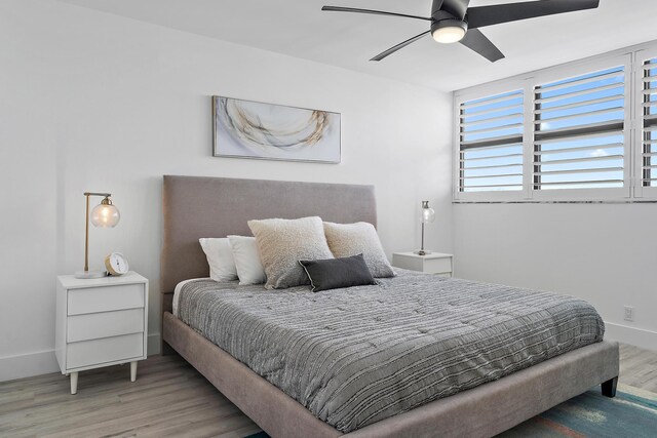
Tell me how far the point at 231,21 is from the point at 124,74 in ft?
2.77

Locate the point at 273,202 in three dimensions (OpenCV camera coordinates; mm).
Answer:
(-453, -135, 3664)

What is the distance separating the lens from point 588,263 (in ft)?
12.7

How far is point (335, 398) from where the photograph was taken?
4.94 ft

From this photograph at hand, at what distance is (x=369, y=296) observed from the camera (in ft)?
8.63

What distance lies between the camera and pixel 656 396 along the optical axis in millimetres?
2568

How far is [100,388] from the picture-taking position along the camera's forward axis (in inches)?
104

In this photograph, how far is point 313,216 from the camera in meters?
3.61

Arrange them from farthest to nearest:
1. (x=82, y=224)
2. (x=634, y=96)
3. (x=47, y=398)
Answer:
(x=634, y=96) > (x=82, y=224) > (x=47, y=398)

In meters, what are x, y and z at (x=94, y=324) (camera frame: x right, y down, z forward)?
(-1.35, 0.61, 2.58)

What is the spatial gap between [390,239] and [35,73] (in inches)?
129

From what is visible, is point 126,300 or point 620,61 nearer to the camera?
point 126,300

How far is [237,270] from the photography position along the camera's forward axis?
310cm

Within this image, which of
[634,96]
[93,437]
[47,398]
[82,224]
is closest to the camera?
[93,437]

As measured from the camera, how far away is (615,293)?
371 centimetres

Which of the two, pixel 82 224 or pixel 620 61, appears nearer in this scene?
pixel 82 224

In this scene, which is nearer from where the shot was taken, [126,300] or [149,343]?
[126,300]

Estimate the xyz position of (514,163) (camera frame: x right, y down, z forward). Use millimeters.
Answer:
(1871, -557, 4461)

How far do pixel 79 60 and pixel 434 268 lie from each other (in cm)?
334

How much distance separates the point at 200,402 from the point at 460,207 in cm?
356

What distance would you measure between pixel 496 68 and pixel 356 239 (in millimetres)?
2207

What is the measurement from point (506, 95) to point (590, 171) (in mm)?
1190

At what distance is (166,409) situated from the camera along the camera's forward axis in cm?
238
